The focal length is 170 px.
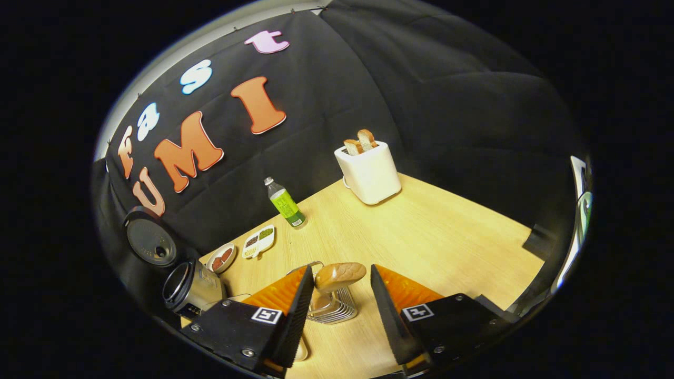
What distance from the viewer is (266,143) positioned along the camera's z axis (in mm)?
653

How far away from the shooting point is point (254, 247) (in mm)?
547

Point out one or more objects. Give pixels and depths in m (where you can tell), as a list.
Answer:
- wooden spoon [340,276]
- green-labelled bottle [285,203]: 0.512 m
- wooden table [447,237]: 0.261 m
- white toaster [369,171]: 0.414 m
- open rice cooker [190,288]
- wire chopstick holder [330,309]

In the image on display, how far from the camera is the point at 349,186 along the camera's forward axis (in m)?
0.61

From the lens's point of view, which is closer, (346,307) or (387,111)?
(346,307)

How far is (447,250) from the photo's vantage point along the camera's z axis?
238mm

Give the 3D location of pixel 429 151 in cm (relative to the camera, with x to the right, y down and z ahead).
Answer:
(43.7, -22.8, 70.0)

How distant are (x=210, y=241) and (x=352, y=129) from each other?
103.2 cm

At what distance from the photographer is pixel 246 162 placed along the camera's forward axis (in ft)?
2.15

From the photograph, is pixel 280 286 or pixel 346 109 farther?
pixel 346 109

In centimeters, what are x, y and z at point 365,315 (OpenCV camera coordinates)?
(4.3, 21.5, 19.6)

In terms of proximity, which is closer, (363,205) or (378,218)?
(378,218)

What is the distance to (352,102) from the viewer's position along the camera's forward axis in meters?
0.69

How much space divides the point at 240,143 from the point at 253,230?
46.0 cm

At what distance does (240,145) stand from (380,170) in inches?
23.27

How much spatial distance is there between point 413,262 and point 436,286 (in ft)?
0.23

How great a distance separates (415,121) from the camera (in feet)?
2.15

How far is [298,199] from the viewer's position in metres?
0.79
